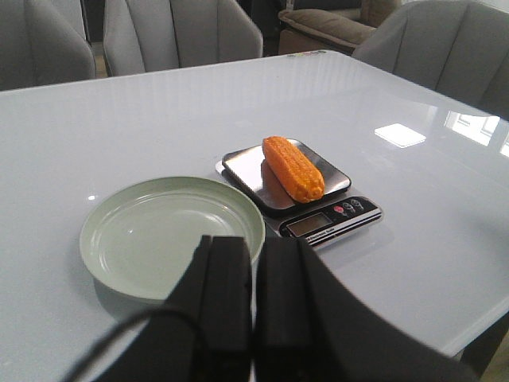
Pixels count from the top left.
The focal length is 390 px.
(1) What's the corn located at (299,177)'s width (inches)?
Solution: 1.8 in.
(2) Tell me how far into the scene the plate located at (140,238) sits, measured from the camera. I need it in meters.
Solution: 0.446 m.
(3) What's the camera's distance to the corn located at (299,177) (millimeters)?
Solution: 455 mm.
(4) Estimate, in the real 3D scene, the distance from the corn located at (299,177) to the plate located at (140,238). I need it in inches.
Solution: 7.7 in.
